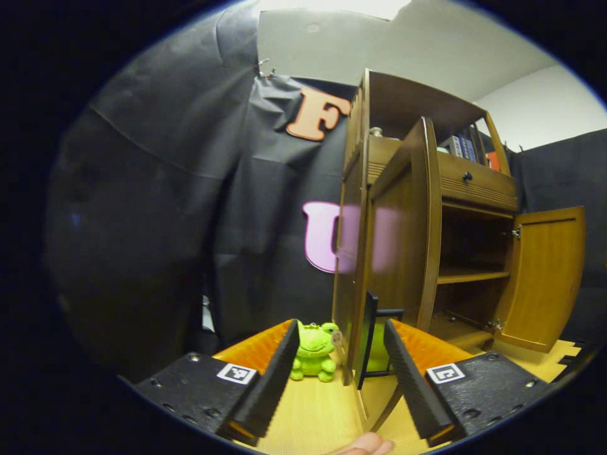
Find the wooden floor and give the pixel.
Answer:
[311, 417]

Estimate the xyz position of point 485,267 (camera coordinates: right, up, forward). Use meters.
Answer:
(0.640, -0.165, 0.488)

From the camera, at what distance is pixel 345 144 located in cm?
80.7

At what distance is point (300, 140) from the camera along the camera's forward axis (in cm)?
76.6

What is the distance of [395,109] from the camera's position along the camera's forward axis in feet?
2.134

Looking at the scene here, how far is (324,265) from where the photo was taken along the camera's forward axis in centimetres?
76.9

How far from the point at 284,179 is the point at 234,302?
1.725 ft

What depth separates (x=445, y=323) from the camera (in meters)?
0.581

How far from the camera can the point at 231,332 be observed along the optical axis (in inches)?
23.48

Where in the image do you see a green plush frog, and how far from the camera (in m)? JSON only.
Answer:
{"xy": [314, 351], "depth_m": 0.421}

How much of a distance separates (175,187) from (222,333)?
1.771 feet

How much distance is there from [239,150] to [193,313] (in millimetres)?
600

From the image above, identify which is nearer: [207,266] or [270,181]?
[207,266]

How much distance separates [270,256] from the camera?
725 mm

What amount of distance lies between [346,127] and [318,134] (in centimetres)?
14.6

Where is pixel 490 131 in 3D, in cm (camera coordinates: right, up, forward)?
(70.6, 45.6, 44.3)

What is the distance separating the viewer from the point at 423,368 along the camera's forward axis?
0.200 ft

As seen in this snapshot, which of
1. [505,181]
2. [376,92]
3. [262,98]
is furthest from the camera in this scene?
[262,98]

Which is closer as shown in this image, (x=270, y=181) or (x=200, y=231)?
(x=200, y=231)
